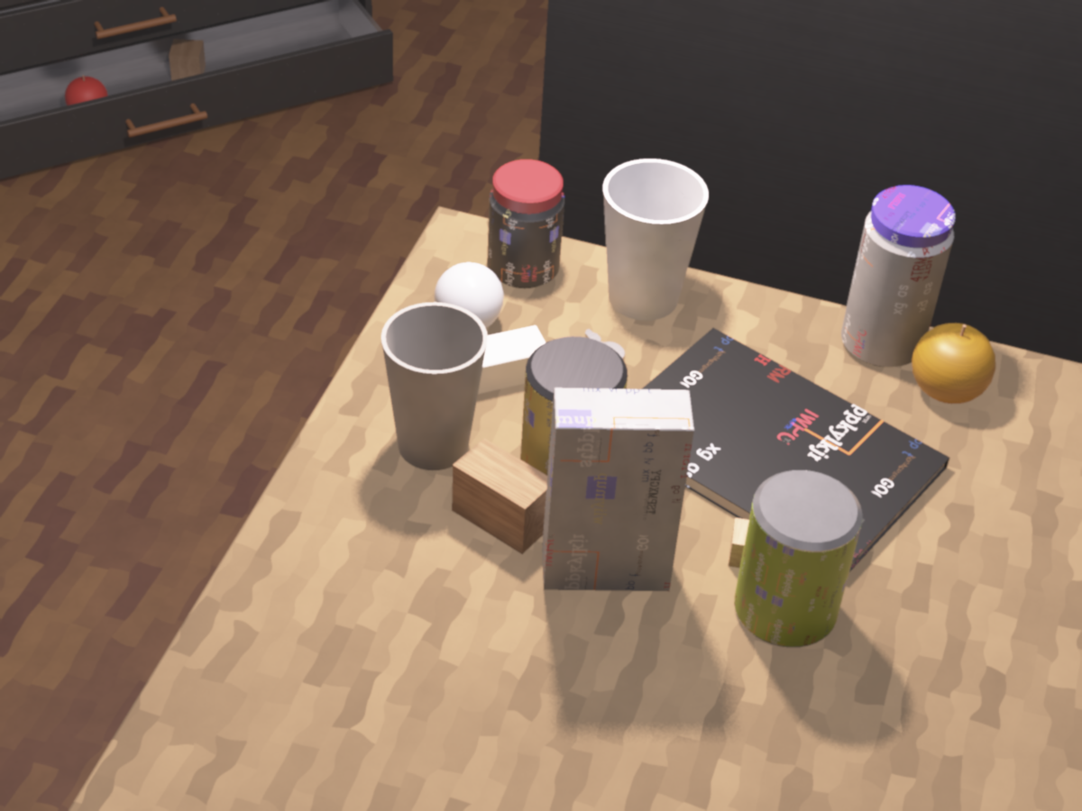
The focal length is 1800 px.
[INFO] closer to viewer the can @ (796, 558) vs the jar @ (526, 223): The can.
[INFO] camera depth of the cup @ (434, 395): 1.30 meters.
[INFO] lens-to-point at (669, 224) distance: 1.42 meters.
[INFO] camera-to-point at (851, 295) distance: 1.46 meters.
